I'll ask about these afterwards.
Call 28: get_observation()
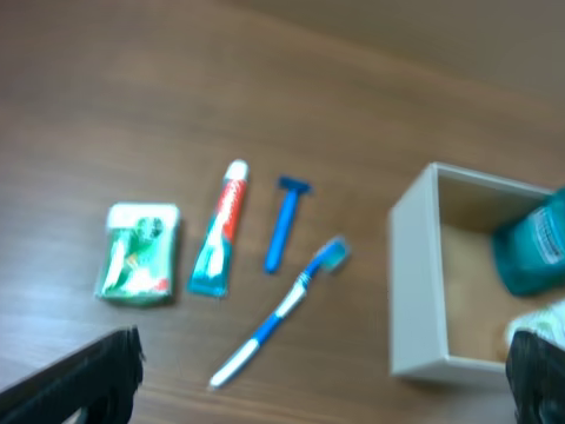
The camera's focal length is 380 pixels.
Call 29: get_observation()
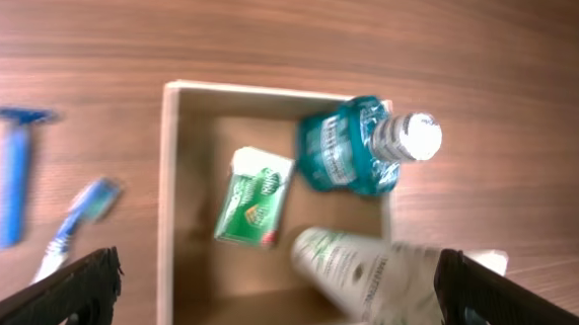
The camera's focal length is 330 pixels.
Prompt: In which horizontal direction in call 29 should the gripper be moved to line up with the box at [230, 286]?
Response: left

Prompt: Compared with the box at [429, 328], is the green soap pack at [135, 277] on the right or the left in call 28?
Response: left

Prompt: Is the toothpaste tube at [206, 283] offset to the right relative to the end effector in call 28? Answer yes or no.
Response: No.

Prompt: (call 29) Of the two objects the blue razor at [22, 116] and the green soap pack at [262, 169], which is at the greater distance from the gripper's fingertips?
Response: blue razor

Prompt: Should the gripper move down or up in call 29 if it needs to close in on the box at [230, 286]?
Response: down

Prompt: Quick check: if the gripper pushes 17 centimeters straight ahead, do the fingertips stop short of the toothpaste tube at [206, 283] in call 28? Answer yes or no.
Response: Yes.

